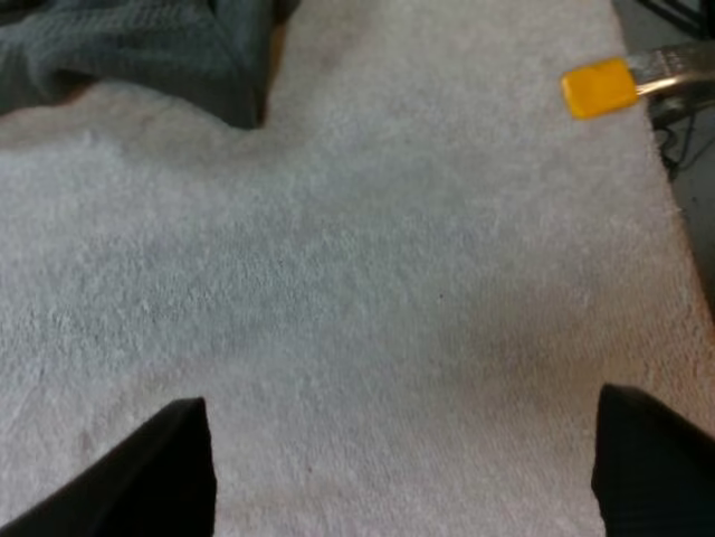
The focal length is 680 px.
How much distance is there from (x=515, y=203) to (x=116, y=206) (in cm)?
21.1

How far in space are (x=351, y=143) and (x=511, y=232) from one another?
0.10m

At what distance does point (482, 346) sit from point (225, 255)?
0.14 m

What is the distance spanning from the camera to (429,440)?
0.32 metres

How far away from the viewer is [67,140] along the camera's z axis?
1.237ft

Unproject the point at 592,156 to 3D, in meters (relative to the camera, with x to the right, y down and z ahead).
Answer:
(0.116, -0.063, 0.349)

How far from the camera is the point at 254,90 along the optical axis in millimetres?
362

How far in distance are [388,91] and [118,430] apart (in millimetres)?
222

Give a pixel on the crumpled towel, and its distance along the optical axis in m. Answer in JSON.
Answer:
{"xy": [135, 46], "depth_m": 0.348}

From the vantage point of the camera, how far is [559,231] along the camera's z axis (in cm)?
34.2

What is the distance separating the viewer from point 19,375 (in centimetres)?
35.0

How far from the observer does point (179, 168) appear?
1.209 ft

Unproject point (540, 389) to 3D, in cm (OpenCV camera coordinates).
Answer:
(8.2, 5.2, 32.2)

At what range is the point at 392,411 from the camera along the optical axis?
327mm

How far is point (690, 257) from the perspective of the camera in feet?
1.09
